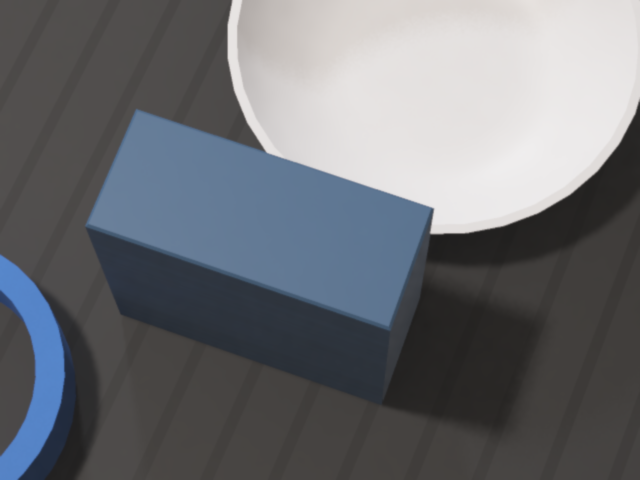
the camera and the box @ (260,255) more than 18 centimetres apart?
(a) No
(b) Yes
b
Looking at this photo, what's the depth of pixel (299,154)?
(a) 30.4 centimetres
(b) 17.3 centimetres
(c) 9.8 centimetres
(d) 53.3 centimetres
d
Compared with pixel (403,291), is pixel (107,348) farther from the camera?
(a) No
(b) Yes
b
How far would I have to move to get from pixel (299,154) to the box @ (260,255) in a straight line?
(a) 8.7 centimetres
(b) 4.1 centimetres
(c) 1.9 centimetres
(d) 0.9 centimetres
a
What is the true 3D distance from pixel (45,352) to pixel (330,141)?
(a) 7.8 centimetres
(b) 11.8 centimetres
b
What distance is there between pixel (320,293) and pixel (107,348)?
(a) 10.9 centimetres
(b) 23.0 centimetres
a
What's the z-distance of pixel (320,293) from the camera?
(a) 147.3 centimetres
(b) 44.9 centimetres
(c) 81.3 centimetres
b
